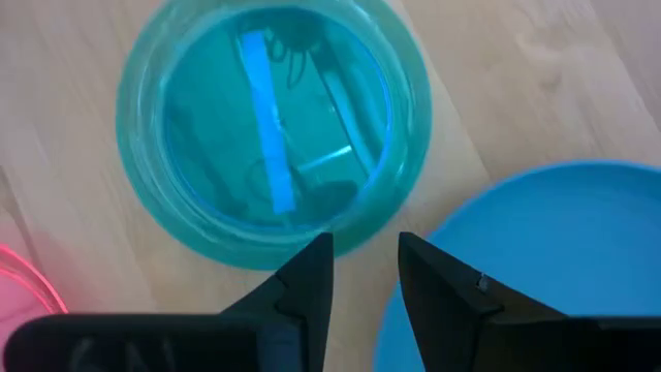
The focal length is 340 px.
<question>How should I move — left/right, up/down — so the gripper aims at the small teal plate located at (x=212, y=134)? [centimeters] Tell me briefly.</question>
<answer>Jog 7.4 centimeters to the left and 2.0 centimeters up.</answer>
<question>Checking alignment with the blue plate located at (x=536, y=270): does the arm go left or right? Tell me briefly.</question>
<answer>Right, no doubt.</answer>
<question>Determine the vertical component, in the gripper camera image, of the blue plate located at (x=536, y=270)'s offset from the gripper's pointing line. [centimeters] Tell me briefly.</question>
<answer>You need 4.4 centimeters down.</answer>
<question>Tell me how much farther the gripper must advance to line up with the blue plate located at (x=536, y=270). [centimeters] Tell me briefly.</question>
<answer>Approx. 5.1 centimeters.</answer>
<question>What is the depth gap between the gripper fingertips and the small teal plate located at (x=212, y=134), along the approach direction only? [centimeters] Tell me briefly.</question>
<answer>About 8.2 centimeters.</answer>
